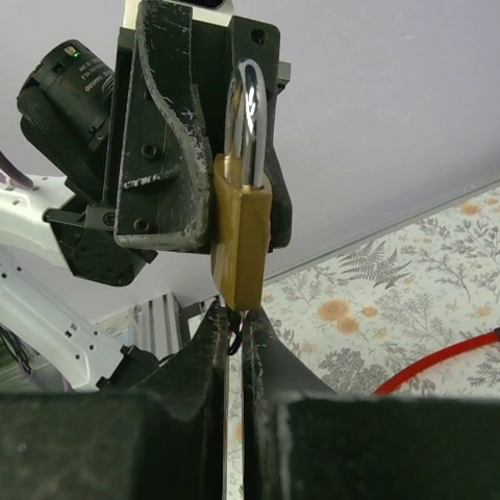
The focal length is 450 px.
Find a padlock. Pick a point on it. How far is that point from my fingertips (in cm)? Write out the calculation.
Where the fingertips would meet: pixel (236, 310), depth ≈ 14.9 cm
Padlock: pixel (242, 186), depth ≈ 10.4 cm
Forward = object depth − fingertip depth = 10.4 − 14.9 = -4.5 cm
Right of the fingertips ≈ 0.2 cm
Down from the fingertips ≈ -3.4 cm
Distance = √(forward² + right² + down²) = √((-4.5)² + 0.2² + (-3.4)²) = 5.6 cm
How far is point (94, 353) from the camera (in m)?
0.503
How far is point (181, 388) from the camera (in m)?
0.078
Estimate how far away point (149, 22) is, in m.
0.178
